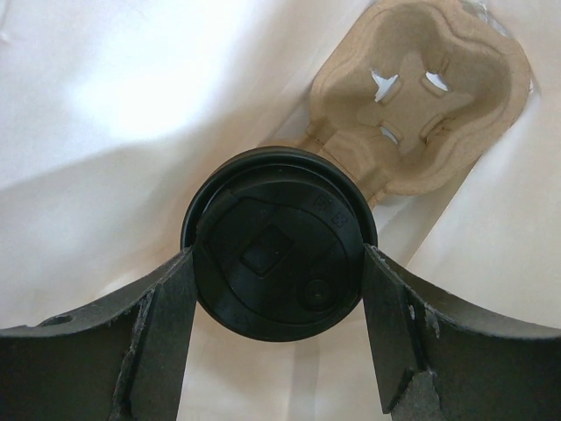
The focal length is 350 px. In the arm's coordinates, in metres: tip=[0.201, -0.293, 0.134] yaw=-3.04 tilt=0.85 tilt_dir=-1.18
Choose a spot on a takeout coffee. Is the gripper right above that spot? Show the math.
Takeout coffee: at (279, 254)
Where the gripper would land: (281, 254)
Gap right in the picture ≈ 0.001 m
Gap up in the picture ≈ 0.001 m
Picture right, in the arm's axes = (cos(yaw), sin(yaw)) = (cos(-3.04), sin(-3.04)) = (-0.995, -0.101)
Picture up, in the arm's axes = (-sin(yaw), cos(yaw)) = (0.101, -0.995)
Move = gap right × picture right + gap up × picture up = 0.001 × (-0.995, -0.101) + 0.001 × (0.101, -0.995) = (-0.001, -0.001) m
New position = tip + move = (0.201, -0.293) + (-0.001, -0.001) = (0.200, -0.294) m
Distance to move = √((-0.001)² + (-0.001)²) = 0.001 m
Lined up (within 0.02 m)? 0.001 < 0.02, so yes
